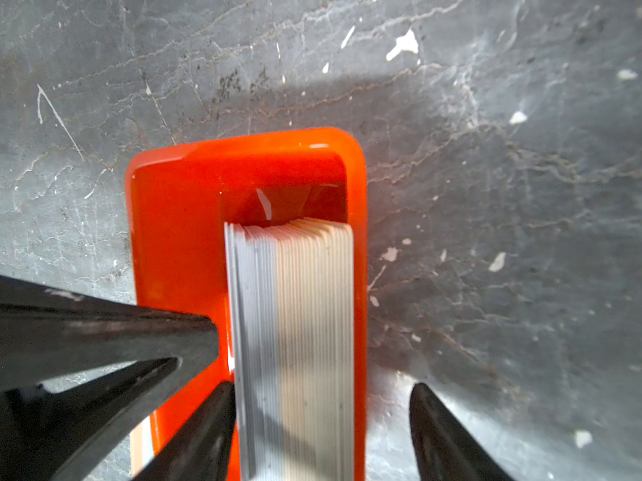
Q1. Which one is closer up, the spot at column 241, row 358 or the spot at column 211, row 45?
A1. the spot at column 241, row 358

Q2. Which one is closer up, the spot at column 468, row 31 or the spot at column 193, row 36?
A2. the spot at column 468, row 31

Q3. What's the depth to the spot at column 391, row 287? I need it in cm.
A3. around 11.0 cm

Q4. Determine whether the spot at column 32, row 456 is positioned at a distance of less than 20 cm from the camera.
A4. yes

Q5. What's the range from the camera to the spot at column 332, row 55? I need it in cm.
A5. around 10.9 cm

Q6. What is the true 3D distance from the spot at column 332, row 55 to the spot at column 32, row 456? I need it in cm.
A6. around 16.6 cm

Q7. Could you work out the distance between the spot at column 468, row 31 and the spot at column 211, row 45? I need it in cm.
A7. around 11.4 cm

